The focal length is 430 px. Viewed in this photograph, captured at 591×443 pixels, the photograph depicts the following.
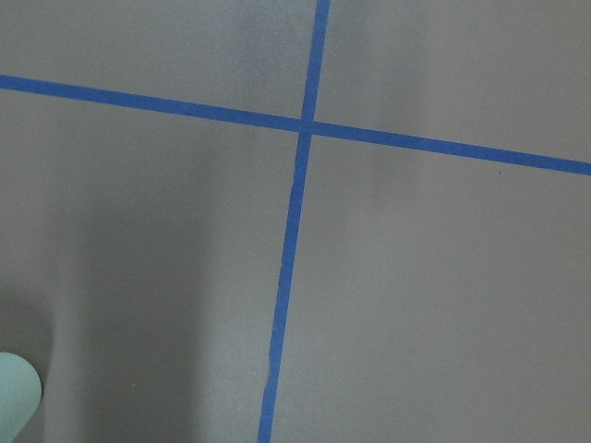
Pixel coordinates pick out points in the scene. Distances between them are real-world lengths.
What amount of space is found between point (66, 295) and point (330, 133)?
23.5 cm

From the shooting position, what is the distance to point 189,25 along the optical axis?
322mm

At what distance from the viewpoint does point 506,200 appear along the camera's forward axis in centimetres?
34.5

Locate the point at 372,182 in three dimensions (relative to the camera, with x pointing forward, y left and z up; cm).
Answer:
(33.6, -6.1, 3.0)

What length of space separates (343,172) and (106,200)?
182 millimetres

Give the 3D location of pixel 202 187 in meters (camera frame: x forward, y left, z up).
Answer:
(0.325, 0.071, 0.024)

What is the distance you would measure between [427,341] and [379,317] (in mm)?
45

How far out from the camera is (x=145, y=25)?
0.32 metres

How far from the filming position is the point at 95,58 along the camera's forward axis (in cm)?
31.7

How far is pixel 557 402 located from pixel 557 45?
0.967 feet

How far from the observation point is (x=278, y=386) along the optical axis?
0.33 meters

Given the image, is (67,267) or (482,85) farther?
(482,85)

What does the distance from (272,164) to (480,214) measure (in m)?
0.17

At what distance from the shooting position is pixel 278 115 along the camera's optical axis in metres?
0.33

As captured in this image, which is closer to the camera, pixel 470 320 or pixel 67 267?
pixel 67 267

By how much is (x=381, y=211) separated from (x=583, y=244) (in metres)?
0.17

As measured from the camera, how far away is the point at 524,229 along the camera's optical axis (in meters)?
0.35

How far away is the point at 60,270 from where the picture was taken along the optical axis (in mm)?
318

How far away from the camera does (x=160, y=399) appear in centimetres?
32.6

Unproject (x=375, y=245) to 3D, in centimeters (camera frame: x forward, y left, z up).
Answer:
(33.7, -6.3, -2.0)
